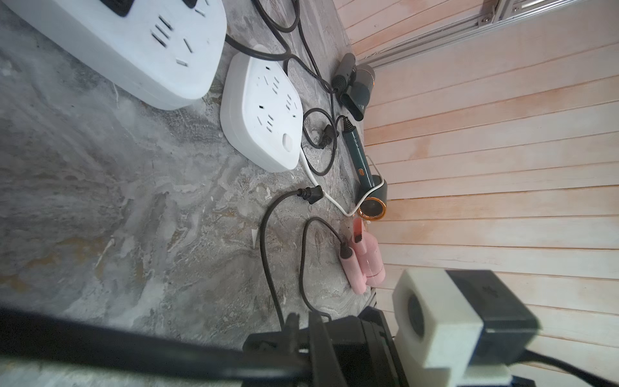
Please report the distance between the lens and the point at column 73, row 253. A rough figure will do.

0.11 metres.

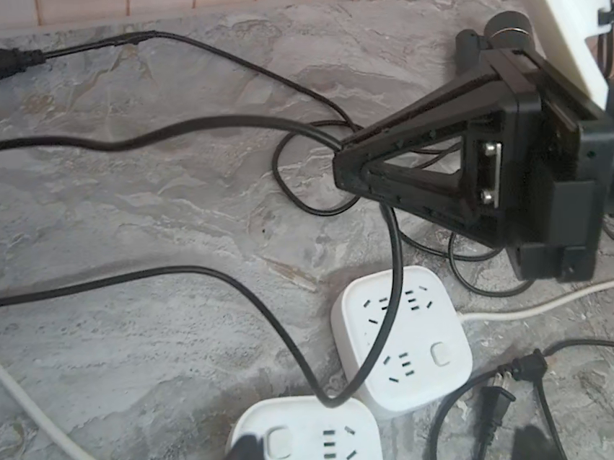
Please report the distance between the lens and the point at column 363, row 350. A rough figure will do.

0.35 metres.

